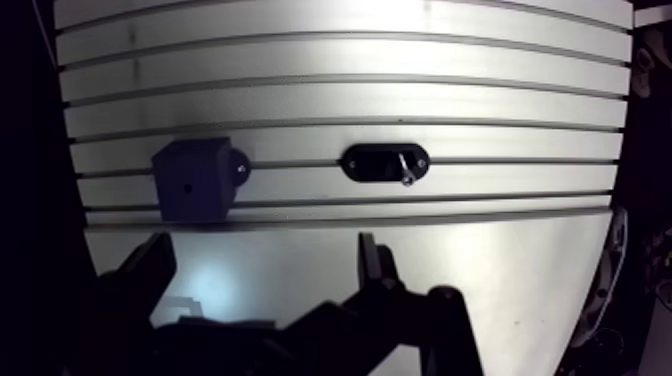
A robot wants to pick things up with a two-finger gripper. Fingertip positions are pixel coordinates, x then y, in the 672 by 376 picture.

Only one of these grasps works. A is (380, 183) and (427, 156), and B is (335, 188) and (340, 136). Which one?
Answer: A

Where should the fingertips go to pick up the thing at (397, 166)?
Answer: [[370, 192], [440, 168]]

